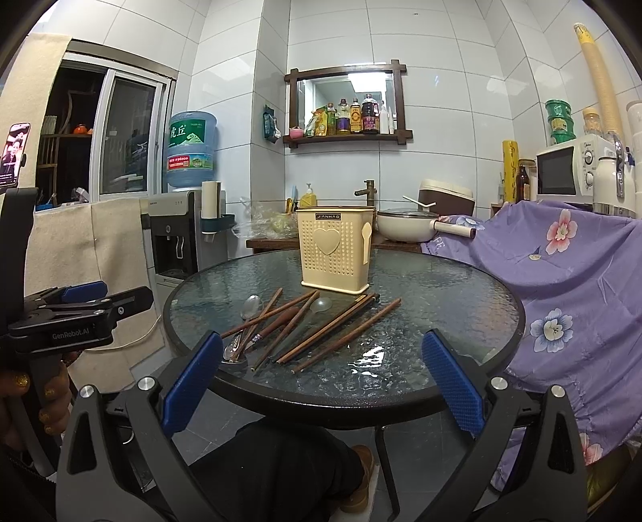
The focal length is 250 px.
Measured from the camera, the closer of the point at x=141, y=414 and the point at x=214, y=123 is the point at x=141, y=414.
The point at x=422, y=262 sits 698 millimetres from the camera.
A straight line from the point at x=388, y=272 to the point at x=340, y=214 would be 249 millimetres long.
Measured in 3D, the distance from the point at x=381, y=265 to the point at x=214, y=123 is 1087 millimetres.
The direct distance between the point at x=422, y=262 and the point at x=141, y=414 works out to 744 millimetres.
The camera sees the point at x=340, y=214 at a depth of 436 millimetres.
